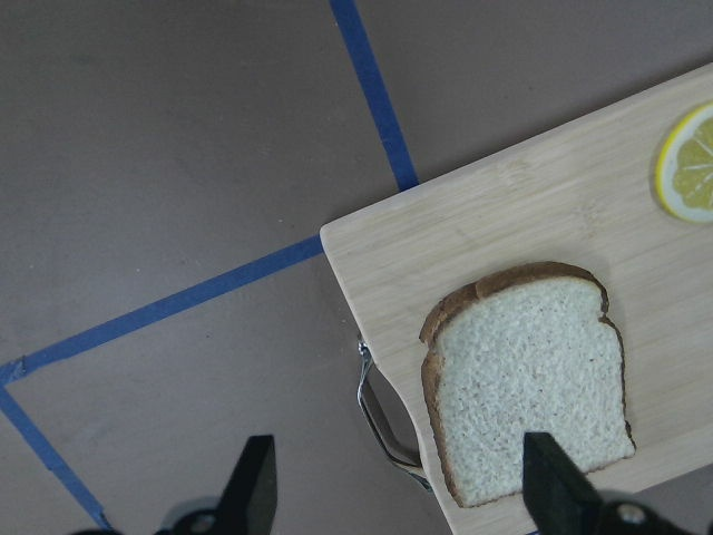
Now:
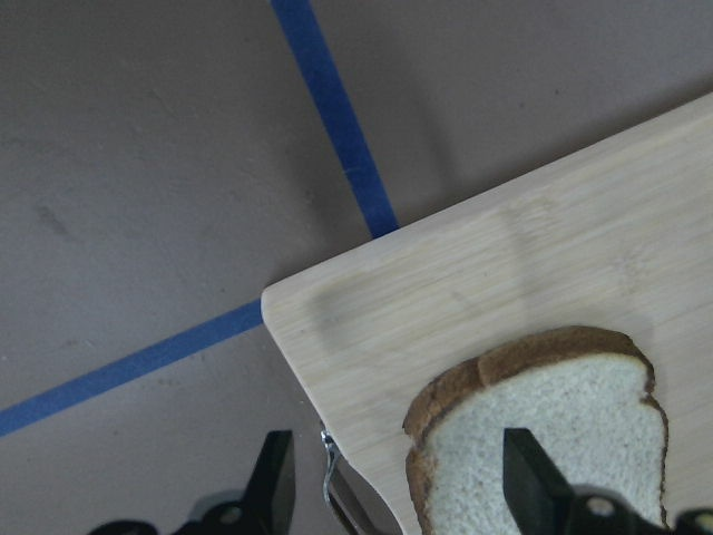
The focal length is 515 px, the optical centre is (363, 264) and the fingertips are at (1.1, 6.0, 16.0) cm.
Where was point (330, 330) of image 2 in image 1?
[368, 254]
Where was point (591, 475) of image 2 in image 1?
[565, 385]
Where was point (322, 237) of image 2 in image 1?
[364, 190]
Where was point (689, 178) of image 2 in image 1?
[626, 149]
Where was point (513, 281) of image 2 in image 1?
[500, 222]
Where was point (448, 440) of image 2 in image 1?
[453, 343]
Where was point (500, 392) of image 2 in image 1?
[491, 305]
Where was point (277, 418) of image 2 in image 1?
[325, 332]
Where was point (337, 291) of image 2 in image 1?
[374, 224]
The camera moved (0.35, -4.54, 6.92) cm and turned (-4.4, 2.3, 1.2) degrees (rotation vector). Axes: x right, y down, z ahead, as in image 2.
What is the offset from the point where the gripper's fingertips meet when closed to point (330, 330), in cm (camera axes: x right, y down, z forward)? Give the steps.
Match in image 1: (368, 254)
Lens distortion: small
Corrected for the turn = (368, 254) rotated by (4.4, -2.3, -1.2) degrees = (347, 214)
Shift in y = 214 - 330 = -116 px
Pixels from centre = 214 - 264 = -50 px
Depth = (focal length * move down - pixels from centre * move ahead) / shift = (515 * (-4.54) - (-50) * 6.92) / (-116) = (-2338.1 - (-346)) / (-116) = -1992.1 / (-116) = 17.2 cm
Right of the camera = (x - centre x) * depth / focal length = (330 - 363) * 17.2 / 515 = -1.1 cm
Down from the camera = (y - centre y) * depth / focal length = (330 - 264) * 17.2 / 515 = 2.2 cm
Offset = (right, down, depth) - fingertips = (-1.1, 2.2, 17.2) - (1.1, 6.0, 16.0) = (-2.2, -3.8, 1.2) cm
Between the fingers? no
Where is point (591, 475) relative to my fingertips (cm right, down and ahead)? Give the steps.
Match in image 1: (565, 385)
Lens distortion: small
Corrected for the turn = (565, 385) rotated by (4.4, -2.3, -1.2) degrees = (541, 339)
Shift in y = 339 - 475 = -136 px
Pixels from centre = 339 - 264 = 75 px
Depth = (focal length * move down - pixels from centre * move ahead) / shift = (515 * (-4.54) - 75 * 6.92) / (-136) = (-2338.1 - 519) / (-136) = -2857.1 / (-136) = 21.0 cm
Right of the camera = (x - centre x) * depth / focal length = (591 - 363) * 21.0 / 515 = 9.3 cm
Down from the camera = (y - centre y) * depth / focal length = (475 - 264) * 21.0 / 515 = 8.6 cm
Offset = (right, down, depth) - fingertips = (9.3, 8.6, 21.0) - (1.1, 6.0, 16.0) = (8.2, 2.6, 5.0) cm
Between the fingers? no
